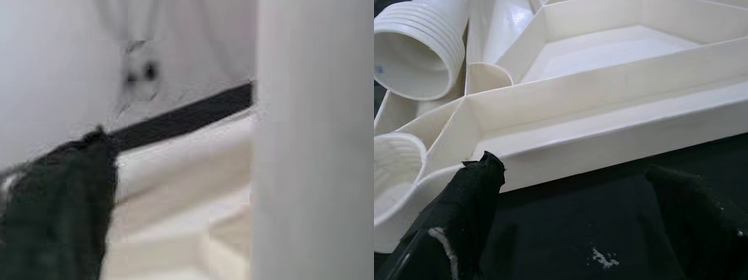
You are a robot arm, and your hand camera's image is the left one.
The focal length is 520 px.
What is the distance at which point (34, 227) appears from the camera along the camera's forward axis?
7.4 cm

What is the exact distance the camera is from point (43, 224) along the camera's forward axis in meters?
0.074

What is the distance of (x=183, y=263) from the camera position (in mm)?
378

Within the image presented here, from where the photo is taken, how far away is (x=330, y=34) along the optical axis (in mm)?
46
